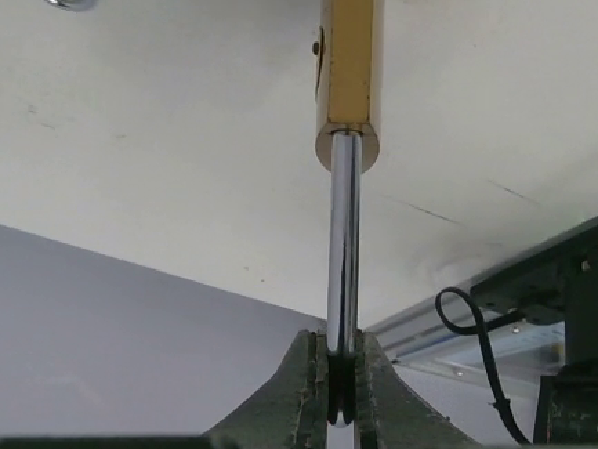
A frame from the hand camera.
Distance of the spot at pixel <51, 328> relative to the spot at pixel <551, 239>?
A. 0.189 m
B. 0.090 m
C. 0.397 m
C
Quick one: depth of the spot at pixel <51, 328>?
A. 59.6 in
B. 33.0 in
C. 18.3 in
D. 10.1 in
C
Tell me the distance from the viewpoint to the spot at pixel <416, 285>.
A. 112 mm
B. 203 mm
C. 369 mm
C
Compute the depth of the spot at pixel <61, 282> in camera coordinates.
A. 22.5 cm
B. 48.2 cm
B
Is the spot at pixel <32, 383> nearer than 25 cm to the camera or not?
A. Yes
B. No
B
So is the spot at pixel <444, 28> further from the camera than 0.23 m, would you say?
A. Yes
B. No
B
